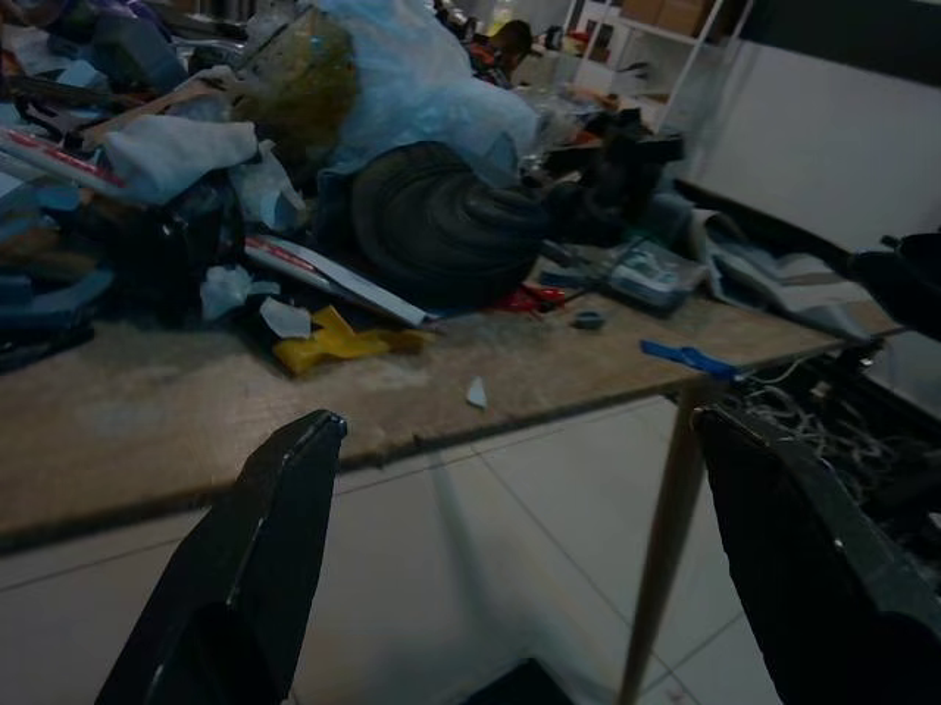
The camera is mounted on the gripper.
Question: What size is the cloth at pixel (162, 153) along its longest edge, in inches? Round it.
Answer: 2 in.

